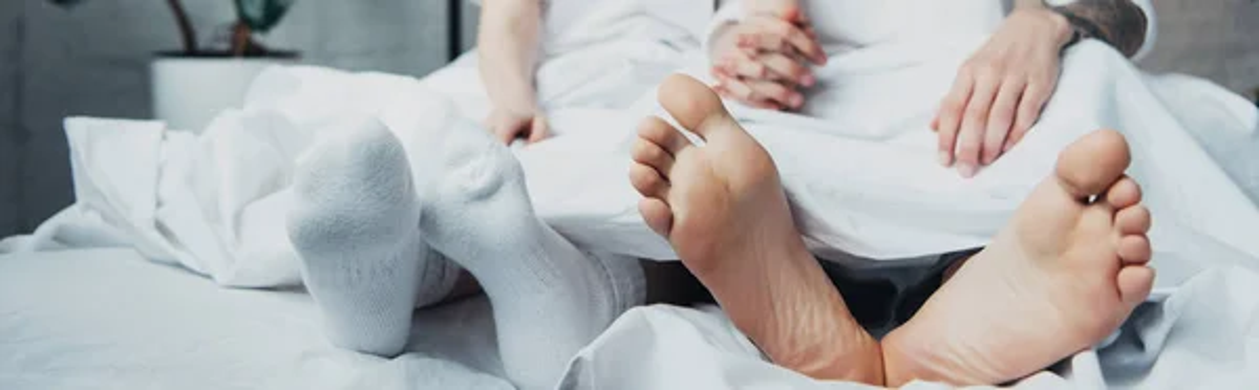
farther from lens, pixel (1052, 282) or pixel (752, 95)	pixel (752, 95)
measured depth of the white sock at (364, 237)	1.72 meters
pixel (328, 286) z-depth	1.79 meters
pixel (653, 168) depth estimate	1.69 meters
